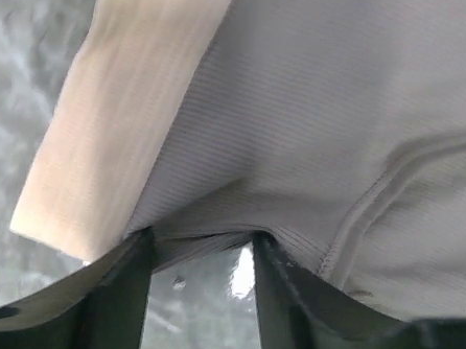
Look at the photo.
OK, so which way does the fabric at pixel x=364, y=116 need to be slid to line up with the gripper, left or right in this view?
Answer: Left
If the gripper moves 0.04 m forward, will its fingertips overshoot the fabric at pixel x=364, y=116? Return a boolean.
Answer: True
